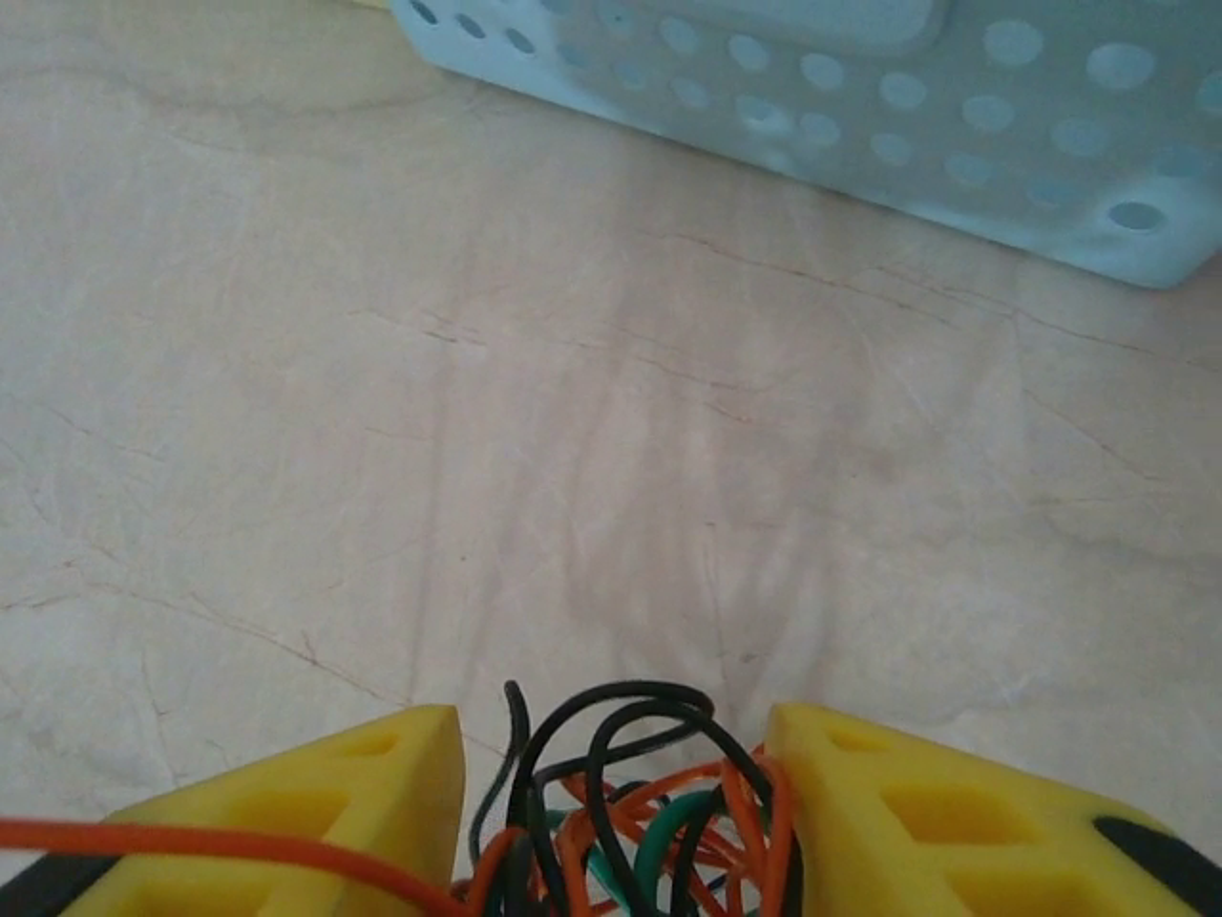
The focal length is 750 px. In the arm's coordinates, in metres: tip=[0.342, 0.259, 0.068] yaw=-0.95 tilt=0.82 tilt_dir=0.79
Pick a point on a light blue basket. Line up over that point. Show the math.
Light blue basket: at (1051, 128)
Where the gripper would land: (664, 739)
Offset right in the picture ≈ 0.072 m
Offset up in the picture ≈ 0.092 m
Picture right, in the arm's axes = (cos(yaw), sin(yaw)) = (cos(-0.95), sin(-0.95)) = (0.582, -0.813)
Picture up, in the arm's axes = (-sin(yaw), cos(yaw)) = (0.813, 0.582)
Move = offset right * picture right + offset up * picture up = 0.072 * (0.582, -0.813) + 0.092 * (0.813, 0.582) = (0.117, -0.005) m
Goal = tip + move = (0.342, 0.259) + (0.117, -0.005) = (0.459, 0.254) m
Length of the move = sqrt(0.117^2 + (-0.005)^2) = 0.117 m
Lined up before moving (within 0.02 m)? 0.117 >= 0.02, so no
